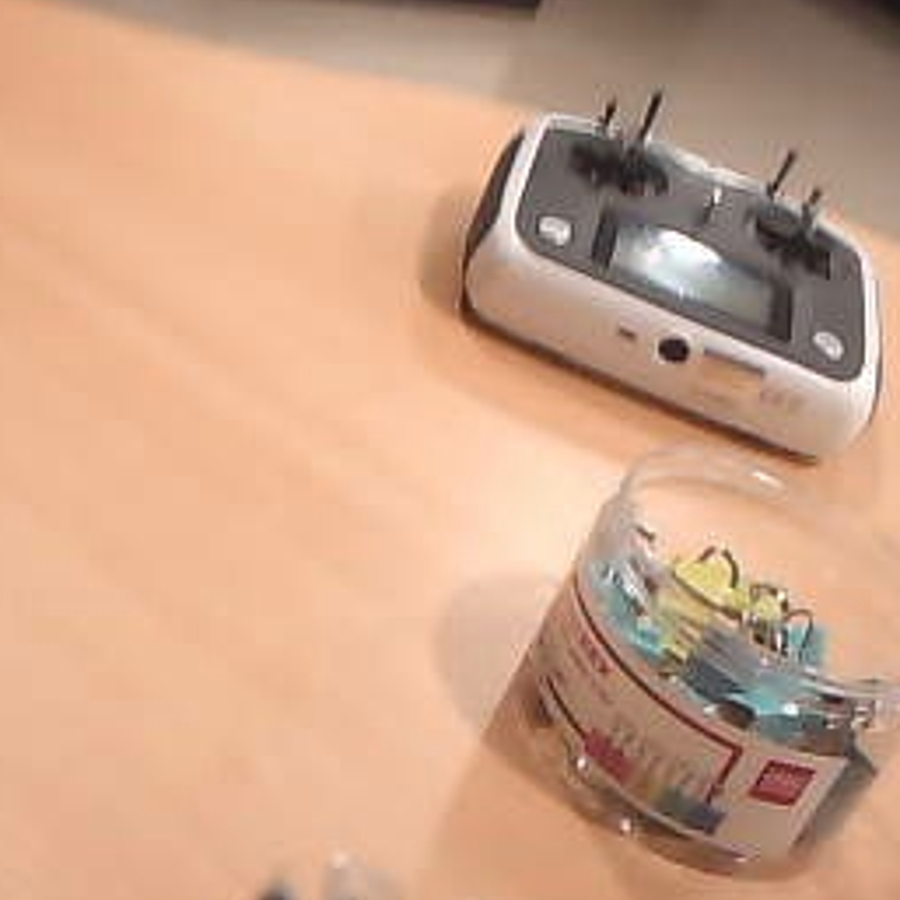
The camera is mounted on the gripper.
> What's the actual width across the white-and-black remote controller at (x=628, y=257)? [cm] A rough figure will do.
17
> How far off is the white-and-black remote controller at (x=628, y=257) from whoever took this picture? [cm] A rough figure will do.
63
